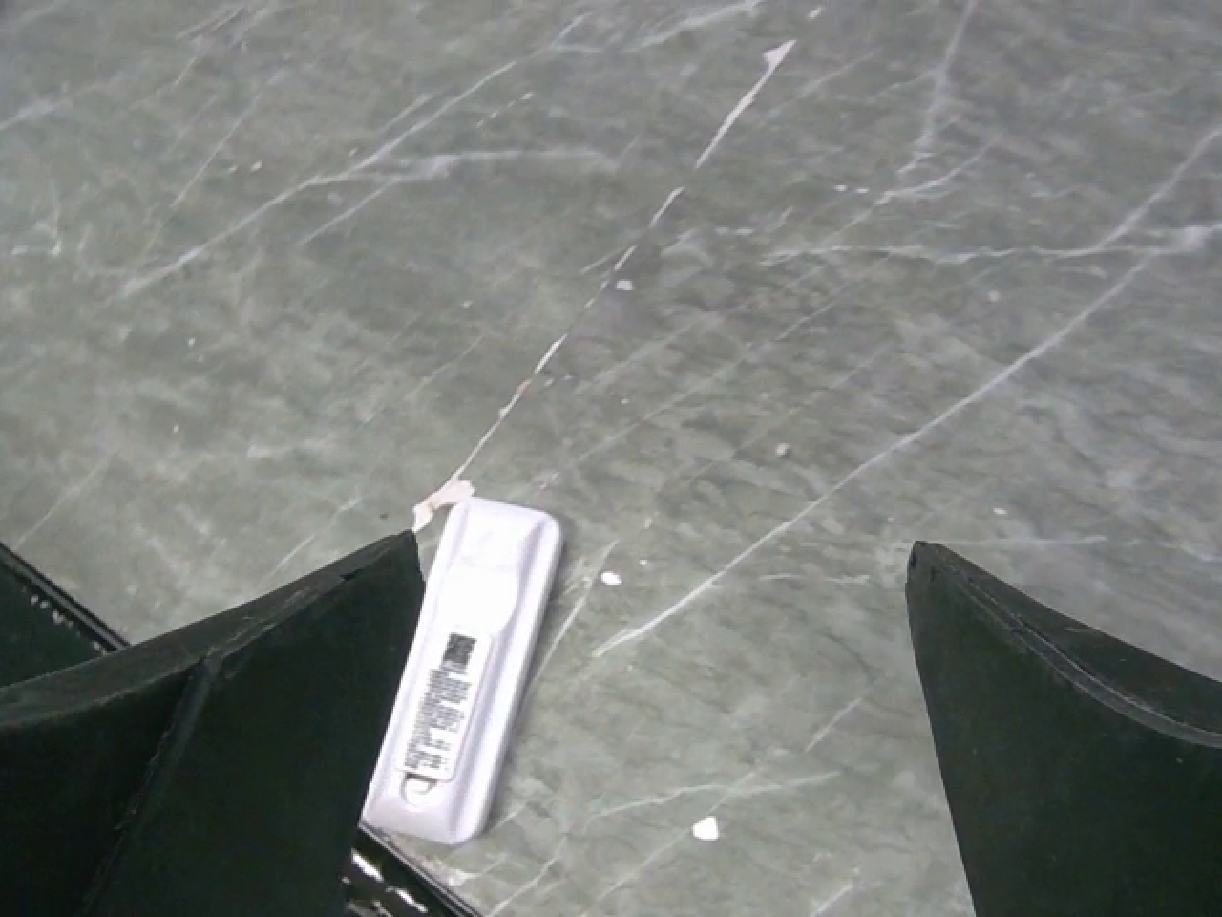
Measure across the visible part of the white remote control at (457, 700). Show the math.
Physical size: about 13.0 cm
Endpoints: (419, 837), (512, 504)
Size in the image = sqrt((512 - 419)^2 + (837 - 504)^2) = 346 px
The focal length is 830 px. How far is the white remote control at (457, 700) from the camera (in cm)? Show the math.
Distance = focal length * physical size / size in the image = 830 * 13.0 / 346 = 31.2 cm
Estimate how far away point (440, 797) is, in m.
0.31
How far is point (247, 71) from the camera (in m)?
0.45
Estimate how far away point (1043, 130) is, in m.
0.43
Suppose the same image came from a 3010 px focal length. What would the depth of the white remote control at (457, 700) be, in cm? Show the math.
Distance = focal length * physical size / size in the image = 3010 * 13.0 / 346 = 113.1 cm
